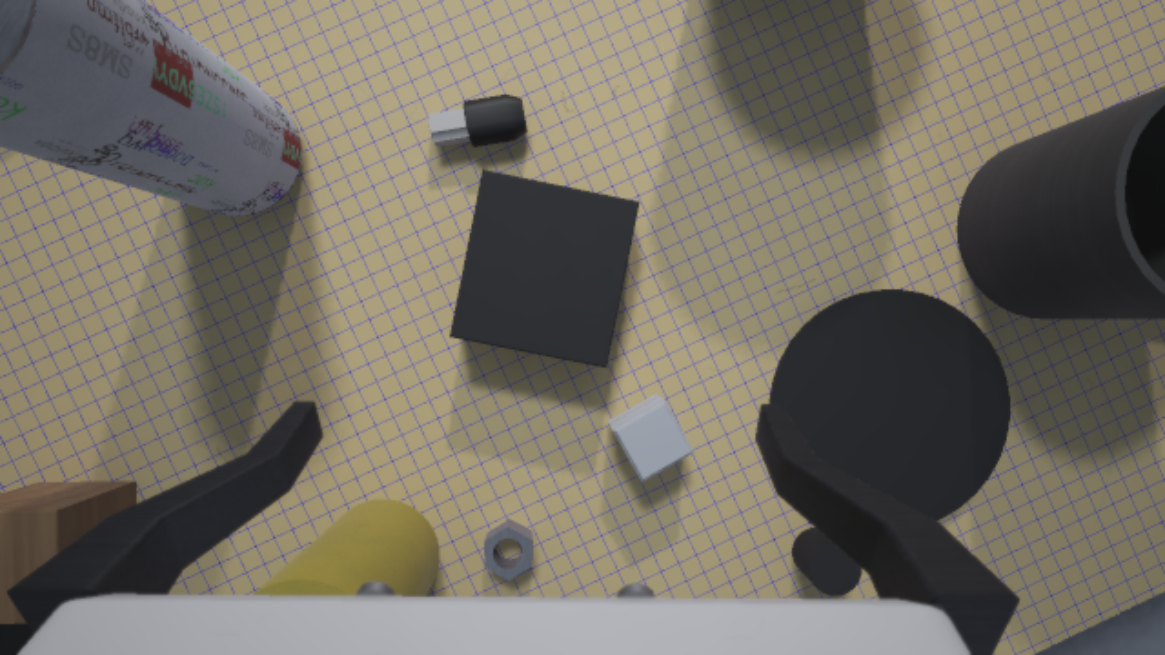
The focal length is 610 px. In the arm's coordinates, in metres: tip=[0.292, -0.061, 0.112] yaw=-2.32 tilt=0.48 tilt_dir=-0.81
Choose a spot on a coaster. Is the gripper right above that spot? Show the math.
Coaster: at (898, 397)
Going straight down, the gripper lands at: (551, 372)
Offset right in the picture ≈ 0.148 m
Offset up in the picture ≈ -0.010 m
Picture right, in the arm's axes = (cos(yaw), sin(yaw)) = (cos(-2.32), sin(-2.32)) = (-0.681, -0.732)
Picture up, in the arm's axes = (-sin(yaw), cos(yaw)) = (0.732, -0.681)
Move = offset right × picture right + offset up × picture up = 0.148 × (-0.681, -0.732) + (-0.010) × (0.732, -0.681) = (-0.108, -0.102) m
New position = tip + move = (0.292, -0.061) + (-0.108, -0.102) = (0.184, -0.163) m
Length of the move = √((-0.108)² + (-0.102)²) = 0.149 m
Lined up (within 0.02 m)? 0.149 ≥ 0.02, so no
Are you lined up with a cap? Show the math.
Cap: at (825, 563)
Going straight down, the gripper lands at: (551, 372)
Offset right in the picture ≈ 0.111 m
Offset up in the picture ≈ -0.075 m
Picture right, in the arm's axes = (cos(yaw), sin(yaw)) = (cos(-2.32), sin(-2.32)) = (-0.681, -0.732)
Picture up, in the arm's axes = (-sin(yaw), cos(yaw)) = (0.732, -0.681)
Move = offset right × picture right + offset up × picture up = 0.111 × (-0.681, -0.732) + (-0.075) × (0.732, -0.681) = (-0.130, -0.030) m
New position = tip + move = (0.292, -0.061) + (-0.130, -0.030) = (0.162, -0.091) m
Length of the move = √((-0.130)² + (-0.030)²) = 0.133 m
Lined up (within 0.02 m)? 0.133 ≥ 0.02, so no
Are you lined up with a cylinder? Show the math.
Cylinder: at (364, 554)
Going straight down, the gripper lands at: (551, 372)
Offset right in the picture ≈ -0.061 m
Offset up in the picture ≈ -0.057 m
Picture right, in the arm's axes = (cos(yaw), sin(yaw)) = (cos(-2.32), sin(-2.32)) = (-0.681, -0.732)
Picture up, in the arm's axes = (-sin(yaw), cos(yaw)) = (0.732, -0.681)
Move = offset right × picture right + offset up × picture up = -0.061 × (-0.681, -0.732) + (-0.057) × (0.732, -0.681) = (0.000, 0.083) m
New position = tip + move = (0.292, -0.061) + (0.000, 0.083) = (0.292, 0.022) m
Length of the move = √(0.000² + 0.083²) = 0.083 m
Lined up (within 0.02 m)? 0.083 ≥ 0.02, so no
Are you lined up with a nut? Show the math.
Nut: at (508, 564)
Going straight down, the gripper lands at: (551, 372)
Offset right in the picture ≈ -0.018 m
Offset up in the picture ≈ -0.079 m
Picture right, in the arm's axes = (cos(yaw), sin(yaw)) = (cos(-2.32), sin(-2.32)) = (-0.681, -0.732)
Picture up, in the arm's axes = (-sin(yaw), cos(yaw)) = (0.732, -0.681)
Move = offset right × picture right + offset up × picture up = -0.018 × (-0.681, -0.732) + (-0.079) × (0.732, -0.681) = (-0.046, 0.067) m
New position = tip + move = (0.292, -0.061) + (-0.046, 0.067) = (0.246, 0.006) m
Length of the move = √((-0.046)² + 0.067²) = 0.081 m
Lined up (within 0.02 m)? 0.081 ≥ 0.02, so no
